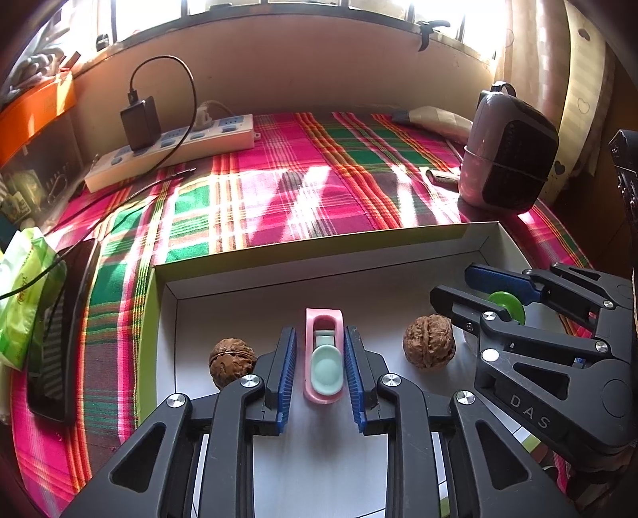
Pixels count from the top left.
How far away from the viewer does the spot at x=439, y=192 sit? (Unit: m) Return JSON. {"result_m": 0.232}
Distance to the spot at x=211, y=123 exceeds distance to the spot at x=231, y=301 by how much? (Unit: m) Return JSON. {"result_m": 0.120}
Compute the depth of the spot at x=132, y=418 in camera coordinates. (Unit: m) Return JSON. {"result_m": 0.091}
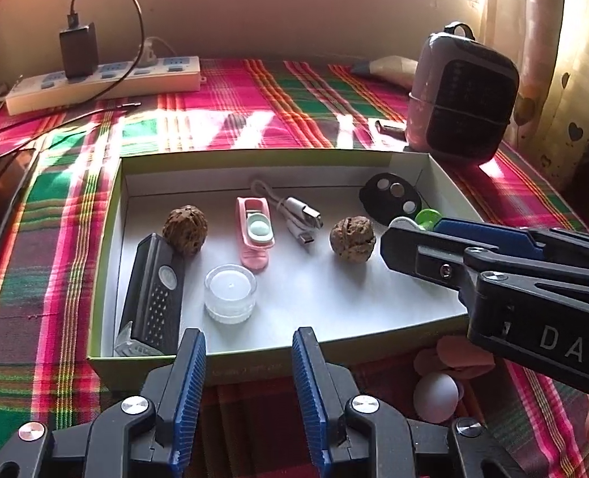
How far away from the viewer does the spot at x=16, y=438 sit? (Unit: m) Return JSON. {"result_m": 0.051}
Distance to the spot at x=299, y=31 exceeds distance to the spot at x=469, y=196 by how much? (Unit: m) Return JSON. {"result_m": 0.203}
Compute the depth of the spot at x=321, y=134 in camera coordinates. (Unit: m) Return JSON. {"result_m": 0.339}
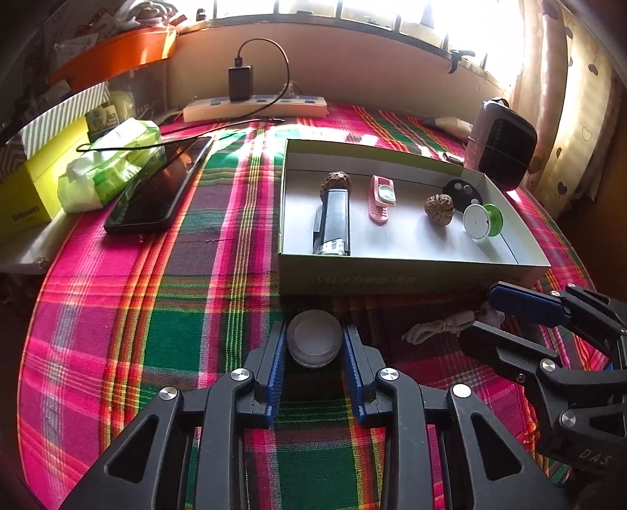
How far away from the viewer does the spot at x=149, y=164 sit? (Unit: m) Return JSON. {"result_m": 0.210}
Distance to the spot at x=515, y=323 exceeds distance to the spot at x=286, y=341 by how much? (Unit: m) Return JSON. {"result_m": 0.035}
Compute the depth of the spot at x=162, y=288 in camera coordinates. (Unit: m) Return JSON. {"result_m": 0.135}
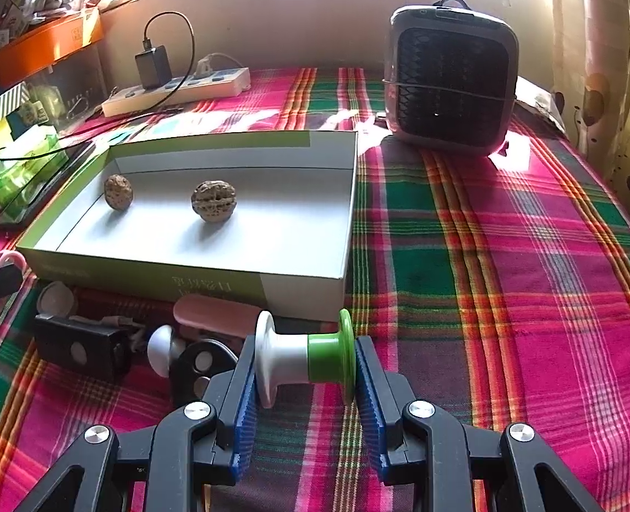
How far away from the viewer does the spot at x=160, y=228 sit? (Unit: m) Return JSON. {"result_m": 0.235}
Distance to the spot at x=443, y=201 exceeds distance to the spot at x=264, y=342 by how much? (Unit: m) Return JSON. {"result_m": 0.134}
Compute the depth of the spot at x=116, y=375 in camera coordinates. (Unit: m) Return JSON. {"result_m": 0.144}
